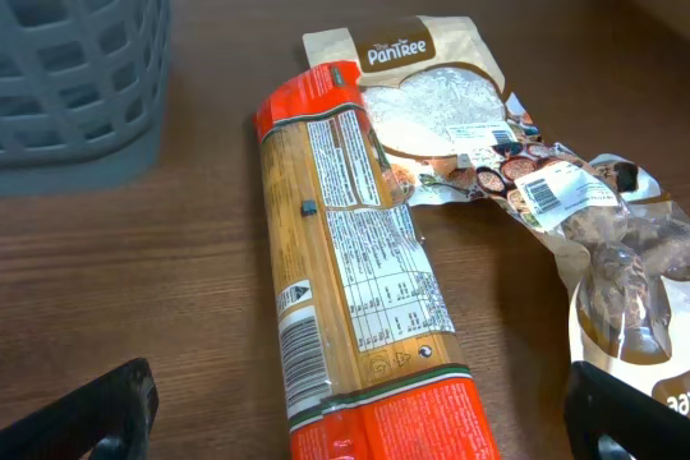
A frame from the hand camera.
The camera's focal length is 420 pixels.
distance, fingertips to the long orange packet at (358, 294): 9.8cm
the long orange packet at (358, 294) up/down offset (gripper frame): 3.7cm down
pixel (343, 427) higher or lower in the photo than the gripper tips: lower
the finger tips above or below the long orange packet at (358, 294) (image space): below
